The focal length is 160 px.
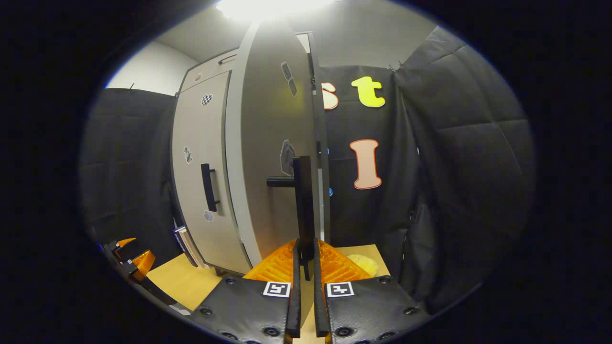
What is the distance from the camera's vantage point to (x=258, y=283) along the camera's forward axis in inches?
2.48

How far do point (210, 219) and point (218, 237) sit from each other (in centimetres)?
3.0

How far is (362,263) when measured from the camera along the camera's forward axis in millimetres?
463

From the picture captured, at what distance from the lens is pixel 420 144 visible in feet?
2.203

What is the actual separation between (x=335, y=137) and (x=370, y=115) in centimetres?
27.1

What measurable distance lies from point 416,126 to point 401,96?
277mm

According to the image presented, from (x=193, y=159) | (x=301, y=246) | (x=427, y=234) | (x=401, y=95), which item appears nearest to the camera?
(x=301, y=246)

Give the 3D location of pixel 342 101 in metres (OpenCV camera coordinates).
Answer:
(0.217, -0.519, 0.823)

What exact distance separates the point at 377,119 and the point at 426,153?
0.364 metres

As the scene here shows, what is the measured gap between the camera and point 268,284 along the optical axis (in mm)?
63

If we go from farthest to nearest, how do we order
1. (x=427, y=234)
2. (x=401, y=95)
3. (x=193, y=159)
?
1. (x=401, y=95)
2. (x=427, y=234)
3. (x=193, y=159)

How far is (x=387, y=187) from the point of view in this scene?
80.3cm

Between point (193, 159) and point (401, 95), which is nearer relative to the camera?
point (193, 159)

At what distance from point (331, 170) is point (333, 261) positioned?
0.760 meters

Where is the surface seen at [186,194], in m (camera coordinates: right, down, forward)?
(-0.170, 0.030, 0.167)

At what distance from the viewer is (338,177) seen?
2.748ft

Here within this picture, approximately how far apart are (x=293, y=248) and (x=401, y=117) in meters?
1.007

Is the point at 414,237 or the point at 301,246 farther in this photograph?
the point at 414,237

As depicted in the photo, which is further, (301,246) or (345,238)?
(345,238)

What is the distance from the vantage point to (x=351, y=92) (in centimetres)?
81.3

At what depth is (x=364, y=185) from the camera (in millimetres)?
822

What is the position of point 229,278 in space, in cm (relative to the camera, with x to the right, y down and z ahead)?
(-4.5, 6.9, 6.2)

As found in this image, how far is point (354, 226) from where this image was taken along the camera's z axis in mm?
840
